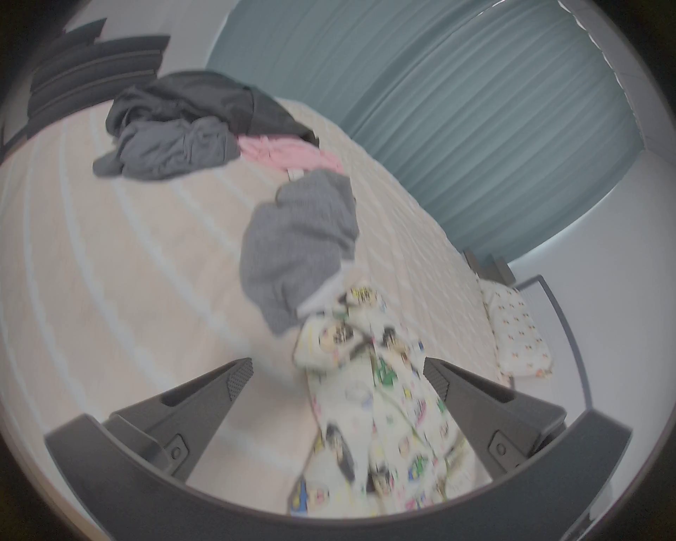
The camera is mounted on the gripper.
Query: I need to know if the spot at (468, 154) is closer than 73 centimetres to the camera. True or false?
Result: False
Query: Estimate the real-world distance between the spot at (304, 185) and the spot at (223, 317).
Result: Estimated: 20 centimetres.
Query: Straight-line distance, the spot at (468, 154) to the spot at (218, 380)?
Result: approx 153 centimetres
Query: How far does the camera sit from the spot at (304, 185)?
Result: Roughly 24 centimetres.
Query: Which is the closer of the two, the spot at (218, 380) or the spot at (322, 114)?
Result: The spot at (218, 380), it seems.
